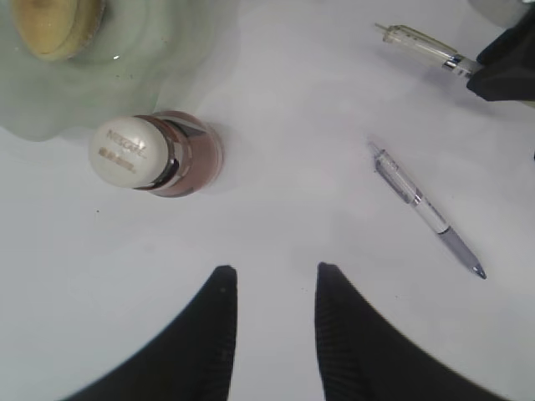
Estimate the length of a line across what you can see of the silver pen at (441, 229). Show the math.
Real span ~ 14.6 cm
Opposite edges: (370, 148), (484, 278)
Span in the image = sqrt((484 - 370)**2 + (278 - 148)**2) = 173 px
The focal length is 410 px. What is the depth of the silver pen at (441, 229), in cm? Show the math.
Distance = focal length * real span / span in the image = 410 * 14.6 / 173 = 34.6 cm
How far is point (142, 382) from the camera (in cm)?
6.6
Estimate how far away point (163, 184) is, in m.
0.21
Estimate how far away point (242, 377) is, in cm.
35.7
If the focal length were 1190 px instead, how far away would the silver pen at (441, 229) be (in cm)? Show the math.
Distance = focal length * real span / span in the image = 1190 * 14.6 / 173 = 100.4 cm
